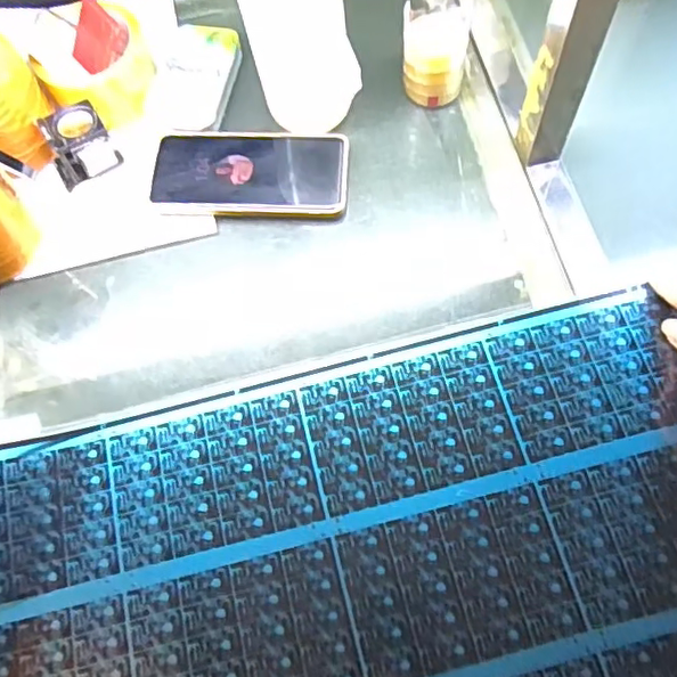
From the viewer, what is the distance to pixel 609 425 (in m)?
0.450

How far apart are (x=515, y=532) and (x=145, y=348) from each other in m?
0.300

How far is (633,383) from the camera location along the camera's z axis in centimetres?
46.1

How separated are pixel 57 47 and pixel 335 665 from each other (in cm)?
53.9

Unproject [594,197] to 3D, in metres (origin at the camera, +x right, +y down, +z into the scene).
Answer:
(0.209, -0.115, 0.531)

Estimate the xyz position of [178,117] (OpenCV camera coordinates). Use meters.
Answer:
(-0.138, -0.191, 0.562)

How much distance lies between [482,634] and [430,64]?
0.434m

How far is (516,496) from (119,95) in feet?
1.501

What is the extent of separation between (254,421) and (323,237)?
160 millimetres

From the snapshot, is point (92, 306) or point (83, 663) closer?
point (83, 663)

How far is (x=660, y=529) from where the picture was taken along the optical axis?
0.422 meters

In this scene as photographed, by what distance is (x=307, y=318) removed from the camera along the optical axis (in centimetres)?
49.8

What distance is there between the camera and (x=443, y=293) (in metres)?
0.500

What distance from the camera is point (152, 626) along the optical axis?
0.418 m

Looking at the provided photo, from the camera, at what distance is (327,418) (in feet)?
1.519

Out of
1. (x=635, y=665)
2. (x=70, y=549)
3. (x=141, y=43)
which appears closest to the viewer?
(x=635, y=665)

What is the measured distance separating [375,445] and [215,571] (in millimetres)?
135

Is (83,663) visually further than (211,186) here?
No

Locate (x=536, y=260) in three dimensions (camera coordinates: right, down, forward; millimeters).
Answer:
(156, -61, 511)

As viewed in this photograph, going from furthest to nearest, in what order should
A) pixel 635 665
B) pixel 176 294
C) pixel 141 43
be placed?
1. pixel 141 43
2. pixel 176 294
3. pixel 635 665

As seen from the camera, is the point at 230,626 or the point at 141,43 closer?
the point at 230,626

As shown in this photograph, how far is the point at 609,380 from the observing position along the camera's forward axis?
46.3 centimetres

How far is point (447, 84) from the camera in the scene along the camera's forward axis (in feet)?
1.823
